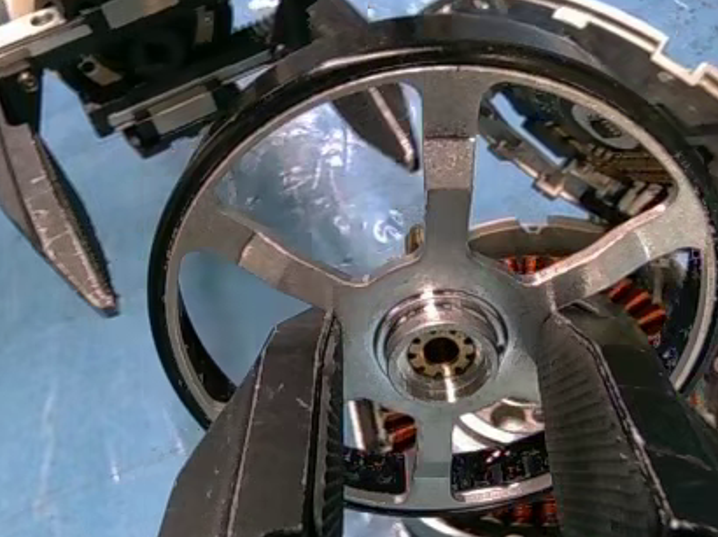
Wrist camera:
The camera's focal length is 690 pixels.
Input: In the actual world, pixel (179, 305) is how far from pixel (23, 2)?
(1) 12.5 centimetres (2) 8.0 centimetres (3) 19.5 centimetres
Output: 1
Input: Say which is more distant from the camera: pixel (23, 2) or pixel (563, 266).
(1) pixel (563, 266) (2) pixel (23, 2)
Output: 2
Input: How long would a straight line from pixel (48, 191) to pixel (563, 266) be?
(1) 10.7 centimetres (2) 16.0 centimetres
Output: 1
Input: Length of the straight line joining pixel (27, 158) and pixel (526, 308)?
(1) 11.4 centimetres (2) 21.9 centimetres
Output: 1
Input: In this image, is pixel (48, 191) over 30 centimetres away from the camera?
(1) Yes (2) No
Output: 2
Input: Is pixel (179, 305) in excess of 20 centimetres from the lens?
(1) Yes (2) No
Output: 2
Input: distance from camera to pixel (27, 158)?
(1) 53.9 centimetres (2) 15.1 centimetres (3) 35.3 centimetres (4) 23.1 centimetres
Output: 2
